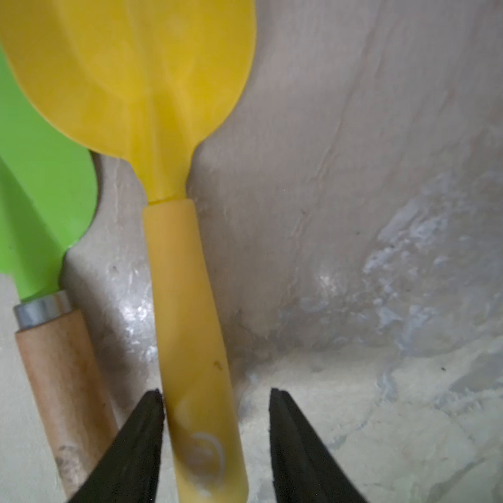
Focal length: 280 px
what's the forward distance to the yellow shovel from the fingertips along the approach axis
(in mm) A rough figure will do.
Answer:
About 11 mm.
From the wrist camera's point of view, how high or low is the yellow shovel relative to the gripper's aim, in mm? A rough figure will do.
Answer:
40 mm up.
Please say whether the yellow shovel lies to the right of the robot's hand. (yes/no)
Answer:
No.
